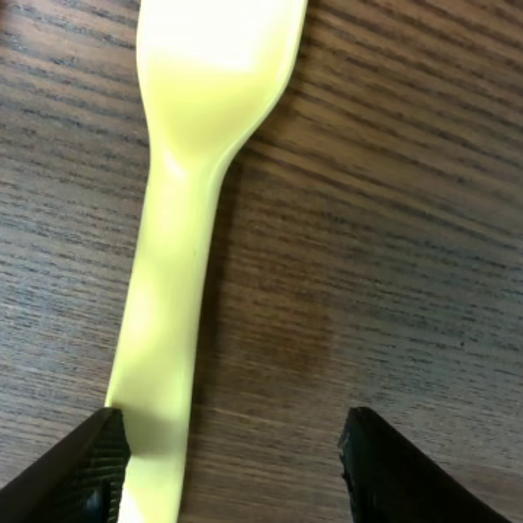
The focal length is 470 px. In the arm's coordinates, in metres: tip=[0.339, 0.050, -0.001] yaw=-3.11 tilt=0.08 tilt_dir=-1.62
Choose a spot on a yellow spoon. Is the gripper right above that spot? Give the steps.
Yellow spoon: at (215, 44)
Going straight down, the gripper lands at: (236, 392)
Error right in the image: about -0.003 m
Error up in the image: about 0.071 m
Image right, in the arm's axes = (cos(yaw), sin(yaw)) = (cos(-3.11), sin(-3.11)) = (-1.000, -0.032)
Image up, in the arm's axes = (-sin(yaw), cos(yaw)) = (0.032, -1.000)
Move = error right * image right + error up * image up = -0.003 * (-1.000, -0.032) + 0.071 * (0.032, -1.000) = (0.005, -0.071) m
Target = tip + move = (0.339, 0.050) + (0.005, -0.071) = (0.344, -0.021) m
Distance to move = sqrt(0.005^2 + (-0.071)^2) = 0.071 m
Lined up (within 0.02 m)? 0.071 >= 0.02, so no
